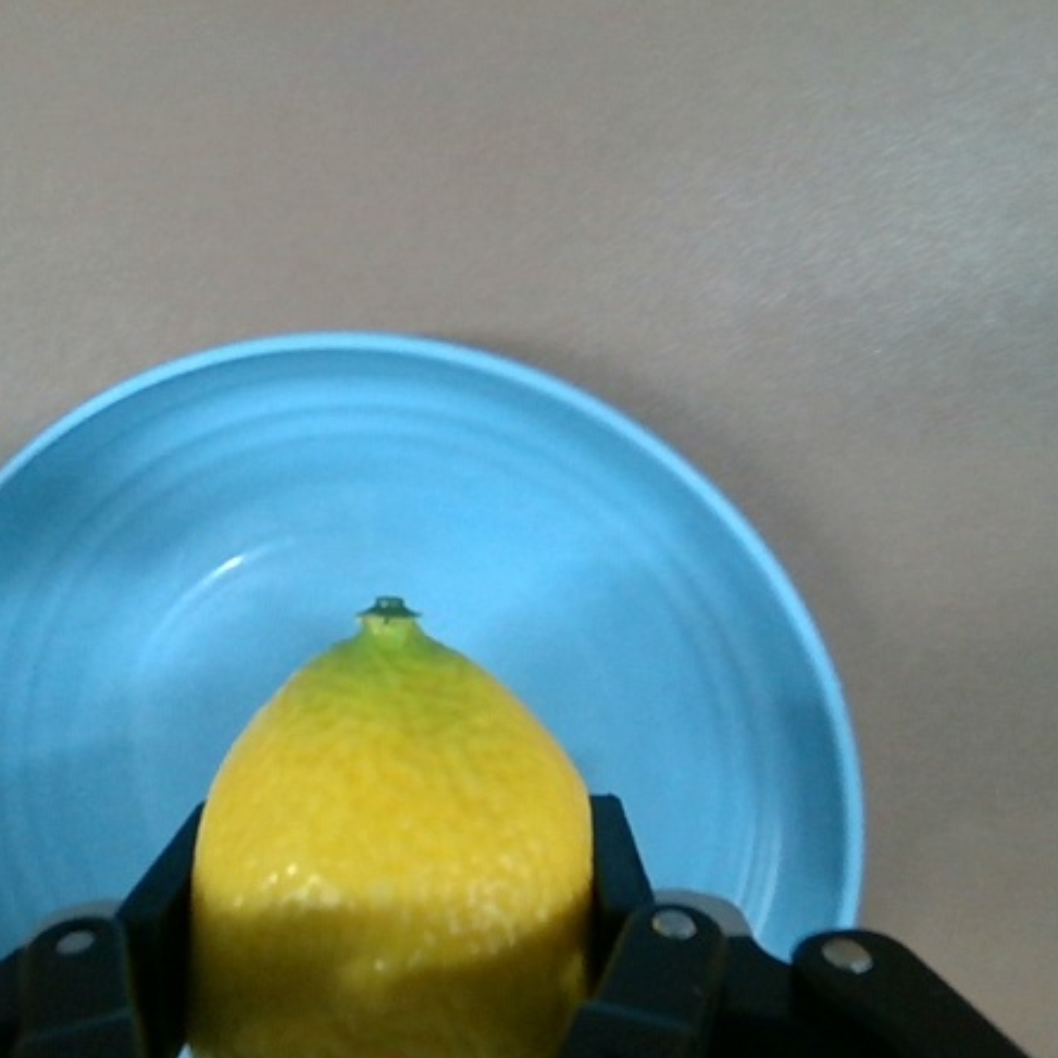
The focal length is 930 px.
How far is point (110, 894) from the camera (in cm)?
20.7
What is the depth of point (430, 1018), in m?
0.106
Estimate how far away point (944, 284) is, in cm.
18.6
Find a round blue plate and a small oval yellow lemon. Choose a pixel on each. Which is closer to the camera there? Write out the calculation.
Round blue plate: pixel (58, 637), depth ≈ 19.8 cm
Small oval yellow lemon: pixel (391, 863), depth ≈ 11.0 cm
Compare the depths: 11.0 < 19.8
Closer: small oval yellow lemon
